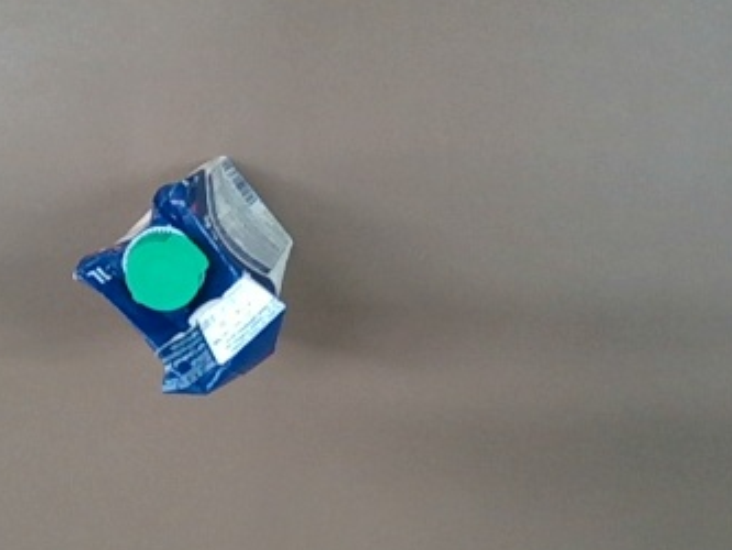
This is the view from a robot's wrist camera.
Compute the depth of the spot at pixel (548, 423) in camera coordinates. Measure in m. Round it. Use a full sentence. The spot at pixel (548, 423) appears at a camera distance of 0.57m.
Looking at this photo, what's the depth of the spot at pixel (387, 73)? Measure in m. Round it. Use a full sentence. The depth of the spot at pixel (387, 73) is 0.52m.
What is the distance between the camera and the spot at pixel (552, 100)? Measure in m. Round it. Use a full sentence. The spot at pixel (552, 100) has a depth from the camera of 0.53m.
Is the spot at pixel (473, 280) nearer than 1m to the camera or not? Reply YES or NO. YES
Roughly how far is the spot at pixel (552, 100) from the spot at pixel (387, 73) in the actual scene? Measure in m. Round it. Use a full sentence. Between the spot at pixel (552, 100) and the spot at pixel (387, 73), the distance is 0.10m.
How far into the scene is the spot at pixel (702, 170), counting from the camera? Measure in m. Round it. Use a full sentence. From the lens, the spot at pixel (702, 170) is about 0.55m away.
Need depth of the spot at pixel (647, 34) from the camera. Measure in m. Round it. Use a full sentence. The camera is separated from the spot at pixel (647, 34) by 0.53m.
